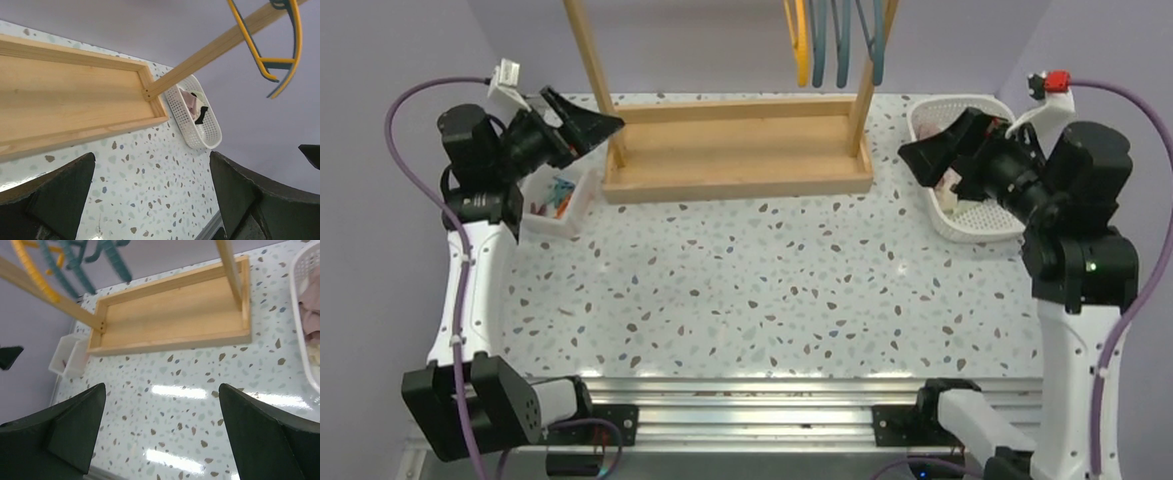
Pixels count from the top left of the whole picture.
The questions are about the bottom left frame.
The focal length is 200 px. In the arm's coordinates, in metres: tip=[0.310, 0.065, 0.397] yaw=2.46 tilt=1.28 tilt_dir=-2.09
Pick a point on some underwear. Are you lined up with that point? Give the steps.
Underwear: pixel (311, 315)
Going straight down, the gripper lands at: (242, 421)
Gap right in the picture ≈ 0.170 m
Gap up in the picture ≈ 0.191 m
Picture right, in the arm's axes = (cos(yaw), sin(yaw)) = (cos(2.46), sin(2.46)) = (-0.777, 0.630)
Picture up, in the arm's axes = (-sin(yaw), cos(yaw)) = (-0.630, -0.777)
Move = gap right · picture right + gap up · picture up = 0.170 · (-0.777, 0.630) + 0.191 · (-0.630, -0.777) = (-0.252, -0.041) m
New position = tip + move = (0.310, 0.065) + (-0.252, -0.041) = (0.058, 0.024) m
Length of the move = √((-0.252)² + (-0.041)²) = 0.255 m
Lined up (within 0.02 m)? 0.255 ≥ 0.02, so no
